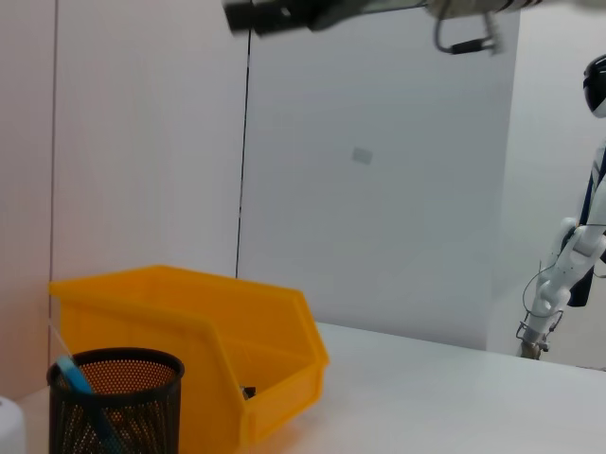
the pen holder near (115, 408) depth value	13.0 inches.
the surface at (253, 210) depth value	36.8 inches.
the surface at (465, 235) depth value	32.6 inches.
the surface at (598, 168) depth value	76.0 inches.
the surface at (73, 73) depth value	22.6 inches.
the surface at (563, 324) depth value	91.4 inches.
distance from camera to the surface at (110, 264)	25.8 inches.
